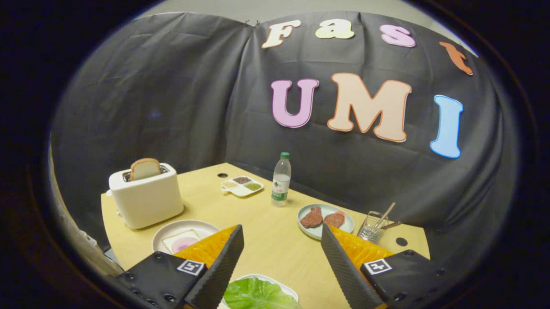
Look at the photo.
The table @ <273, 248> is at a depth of 370 mm.
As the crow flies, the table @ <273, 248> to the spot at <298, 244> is 76 mm.
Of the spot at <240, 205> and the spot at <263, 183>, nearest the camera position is the spot at <240, 205>.
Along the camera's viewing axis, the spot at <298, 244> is 391 mm out.
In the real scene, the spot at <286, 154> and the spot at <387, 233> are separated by 508 mm, point to point.
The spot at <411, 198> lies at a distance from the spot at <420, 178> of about 109 mm.
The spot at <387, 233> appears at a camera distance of 405 mm.
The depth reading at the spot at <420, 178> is 459 mm.
